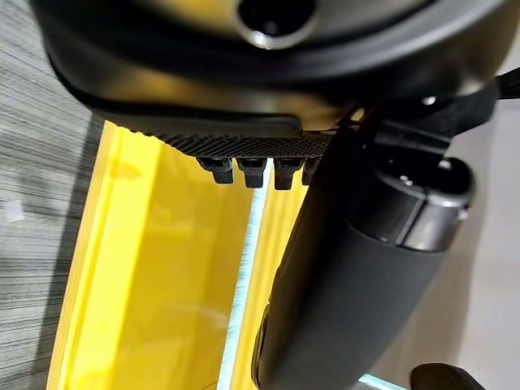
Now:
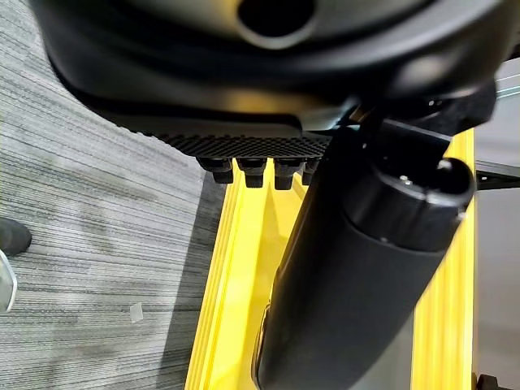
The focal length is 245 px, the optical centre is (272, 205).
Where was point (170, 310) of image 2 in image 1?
[61, 214]
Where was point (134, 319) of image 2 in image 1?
[13, 218]
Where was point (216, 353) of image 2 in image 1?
[103, 244]
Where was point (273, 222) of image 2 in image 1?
hidden
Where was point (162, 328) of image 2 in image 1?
[53, 232]
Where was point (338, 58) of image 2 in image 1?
on the gripper
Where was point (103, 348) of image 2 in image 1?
out of view
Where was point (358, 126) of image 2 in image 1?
on the gripper
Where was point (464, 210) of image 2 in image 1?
on the gripper
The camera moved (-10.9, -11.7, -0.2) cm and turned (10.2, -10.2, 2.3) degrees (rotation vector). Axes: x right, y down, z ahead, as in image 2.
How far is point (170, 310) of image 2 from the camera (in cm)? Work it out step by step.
Same point in image 1: (61, 214)
Lens distortion: small
With the camera's turn undone = (61, 214) rotated by (-10.2, 10.2, -2.3) degrees = (125, 262)
Parallax in y = 262 - 310 = -48 px
Pixels from centre = 262 - 205 = 57 px
Depth = (focal length × move down - pixels from centre × move ahead) / parallax = (245 × (-11.7) - 57 × (-0.2)) / (-48) = (-2866.5 - (-11.4)) / (-48) = -2855.1 / (-48) = 59.5 cm
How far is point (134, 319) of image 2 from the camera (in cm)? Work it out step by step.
Same point in image 1: (13, 218)
Lens distortion: small
With the camera's turn undone = (13, 218) rotated by (-10.2, 10.2, -2.3) degrees = (88, 266)
Parallax in y = 266 - 319 = -53 px
Pixels from centre = 266 - 205 = 61 px
Depth = (focal length × move down - pixels from centre × move ahead) / parallax = (245 × (-11.7) - 61 × (-0.2)) / (-53) = (-2866.5 - (-12.2)) / (-53) = -2854.3 / (-53) = 53.9 cm
